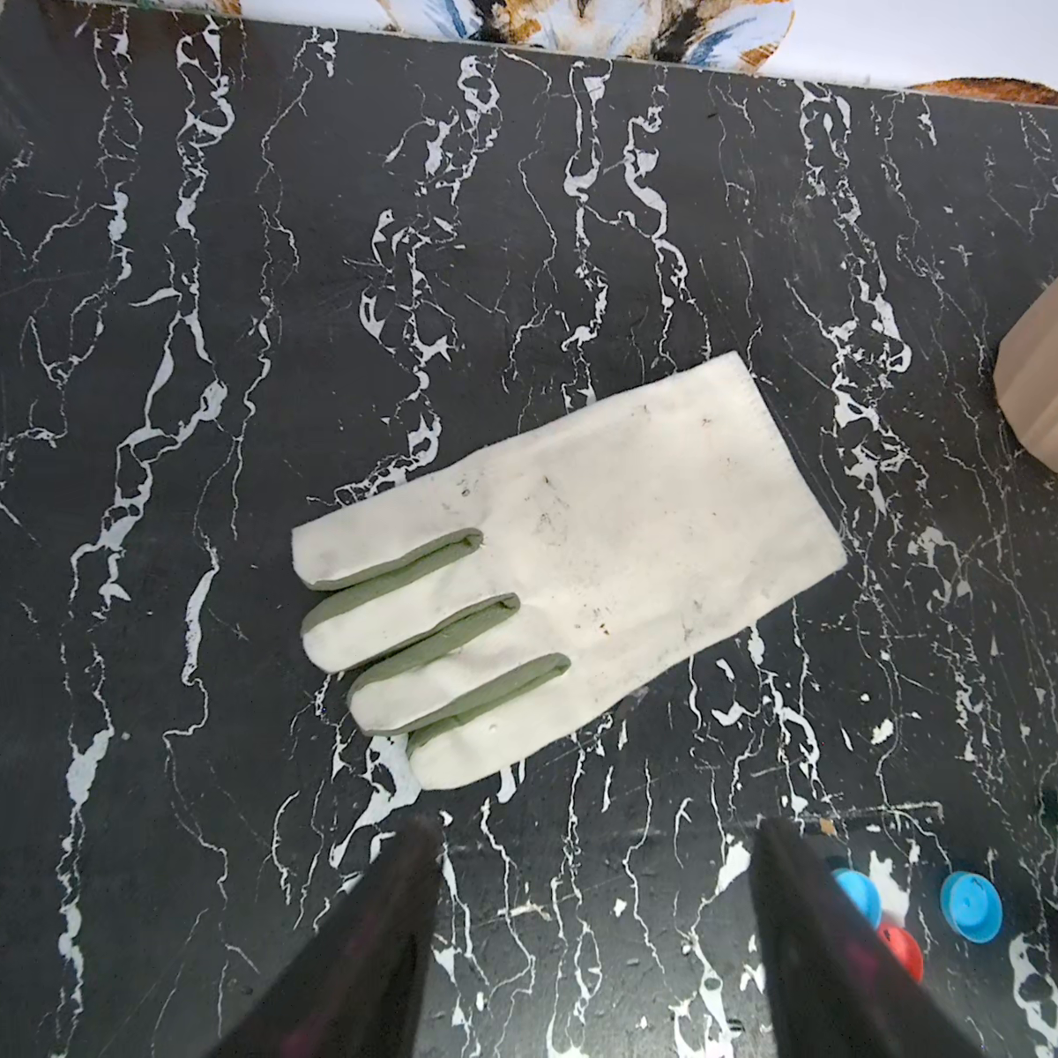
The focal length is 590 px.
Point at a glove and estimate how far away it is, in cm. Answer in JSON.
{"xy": [552, 567], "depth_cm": 28.8}
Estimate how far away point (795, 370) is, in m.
0.35
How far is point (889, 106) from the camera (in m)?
0.42
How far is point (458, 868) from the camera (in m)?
0.26
